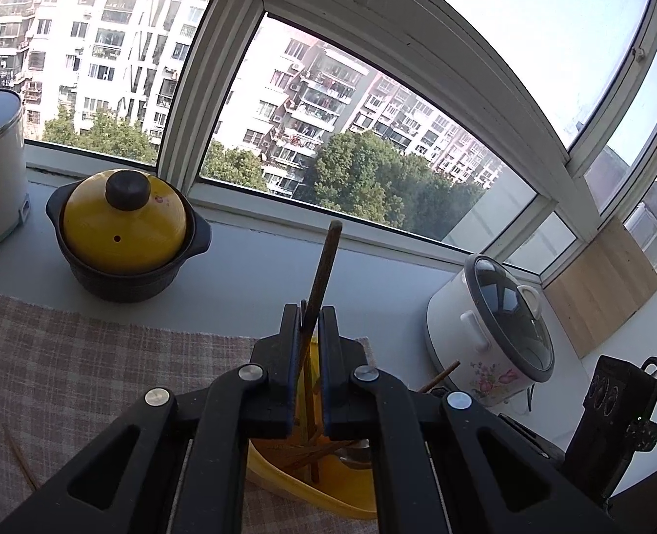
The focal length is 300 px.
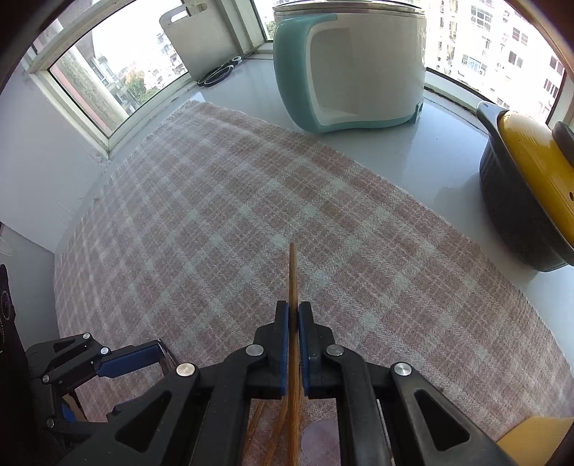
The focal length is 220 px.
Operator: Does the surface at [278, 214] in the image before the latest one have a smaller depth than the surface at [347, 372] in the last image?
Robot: No
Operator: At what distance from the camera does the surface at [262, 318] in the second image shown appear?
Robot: 16.4 centimeters
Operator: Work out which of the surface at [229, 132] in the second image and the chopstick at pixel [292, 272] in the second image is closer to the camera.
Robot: The chopstick at pixel [292, 272] in the second image
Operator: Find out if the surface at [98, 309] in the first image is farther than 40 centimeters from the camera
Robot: No
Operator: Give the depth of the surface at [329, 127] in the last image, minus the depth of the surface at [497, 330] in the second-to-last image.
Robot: -17.6 centimeters
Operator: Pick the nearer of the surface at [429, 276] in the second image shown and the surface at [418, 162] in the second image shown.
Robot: The surface at [429, 276] in the second image shown
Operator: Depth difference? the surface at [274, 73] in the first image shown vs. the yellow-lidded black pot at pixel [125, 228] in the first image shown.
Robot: 10.8 centimeters
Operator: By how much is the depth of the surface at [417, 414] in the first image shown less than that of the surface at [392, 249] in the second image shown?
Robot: 8.7 centimeters
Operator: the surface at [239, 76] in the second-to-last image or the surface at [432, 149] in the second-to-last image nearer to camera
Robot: The surface at [239, 76] in the second-to-last image
